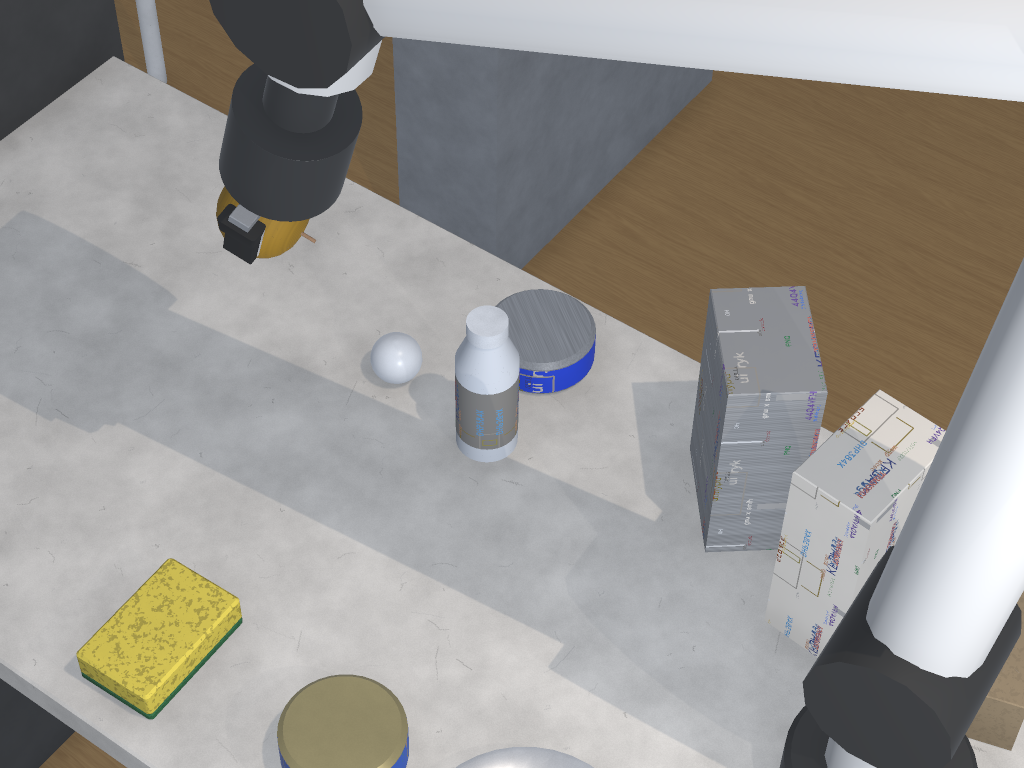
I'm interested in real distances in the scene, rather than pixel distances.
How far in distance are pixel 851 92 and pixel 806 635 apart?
5.980 feet

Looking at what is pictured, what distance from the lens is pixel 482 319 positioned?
1.386 metres

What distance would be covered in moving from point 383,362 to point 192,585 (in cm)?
23.9

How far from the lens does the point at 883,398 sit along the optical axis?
129.3cm

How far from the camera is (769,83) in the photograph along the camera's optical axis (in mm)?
3046

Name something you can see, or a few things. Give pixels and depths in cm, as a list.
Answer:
- bottle [487, 387]: 140.4 cm
- sponge [160, 638]: 132.9 cm

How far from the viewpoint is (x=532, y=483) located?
145.6cm

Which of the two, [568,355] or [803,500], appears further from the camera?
[568,355]

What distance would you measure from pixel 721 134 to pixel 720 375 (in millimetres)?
1703

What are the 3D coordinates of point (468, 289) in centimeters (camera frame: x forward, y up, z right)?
(158.4, 7.6, -3.5)

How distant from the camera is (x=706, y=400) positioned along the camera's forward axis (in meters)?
1.383

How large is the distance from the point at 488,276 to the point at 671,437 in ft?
0.713

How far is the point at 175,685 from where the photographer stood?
1.325 meters

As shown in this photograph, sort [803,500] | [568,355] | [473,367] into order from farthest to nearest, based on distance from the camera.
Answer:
[568,355] > [473,367] > [803,500]

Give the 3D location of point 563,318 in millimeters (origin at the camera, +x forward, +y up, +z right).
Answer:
(1517, 50, 40)

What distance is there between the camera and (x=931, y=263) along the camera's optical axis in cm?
279.5

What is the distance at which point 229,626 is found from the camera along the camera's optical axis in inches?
53.36

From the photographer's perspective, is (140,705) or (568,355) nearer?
(140,705)
